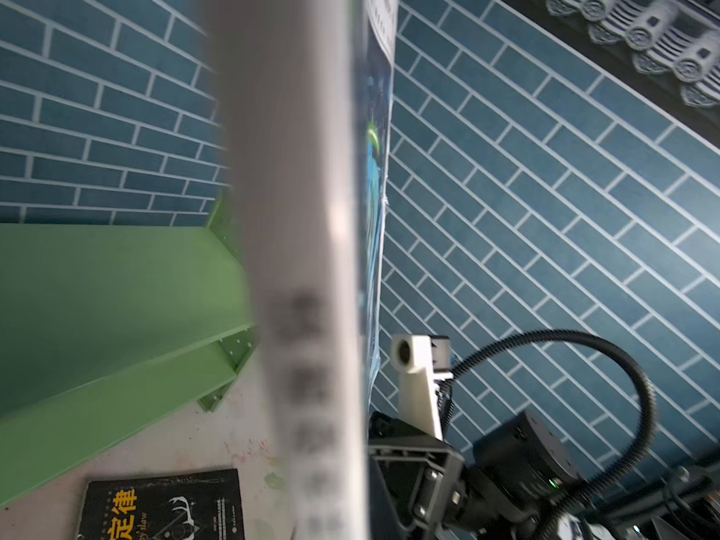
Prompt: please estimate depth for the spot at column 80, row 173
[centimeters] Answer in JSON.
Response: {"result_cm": 48.7}

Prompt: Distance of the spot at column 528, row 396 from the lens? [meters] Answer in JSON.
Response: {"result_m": 0.609}

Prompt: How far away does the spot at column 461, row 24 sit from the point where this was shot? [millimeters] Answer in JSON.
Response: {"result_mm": 588}

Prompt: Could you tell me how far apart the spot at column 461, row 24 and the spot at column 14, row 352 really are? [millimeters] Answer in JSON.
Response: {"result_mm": 746}

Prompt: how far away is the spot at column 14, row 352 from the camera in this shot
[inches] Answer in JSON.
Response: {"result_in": 8.6}

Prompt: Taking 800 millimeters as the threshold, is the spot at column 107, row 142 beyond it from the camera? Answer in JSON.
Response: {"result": false}

